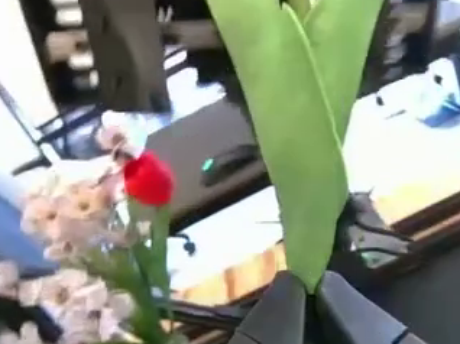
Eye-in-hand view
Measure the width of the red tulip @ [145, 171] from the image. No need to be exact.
0.04m.
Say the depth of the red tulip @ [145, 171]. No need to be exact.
0.36m.
